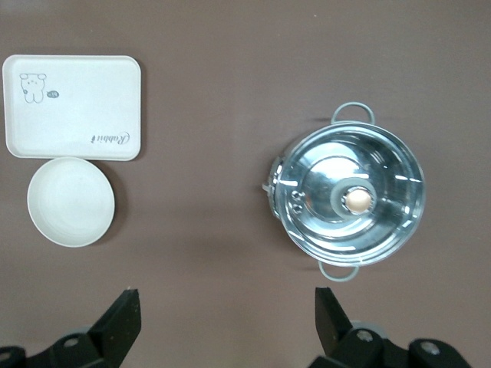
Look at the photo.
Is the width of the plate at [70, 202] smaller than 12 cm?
no
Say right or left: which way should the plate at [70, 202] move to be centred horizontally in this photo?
right
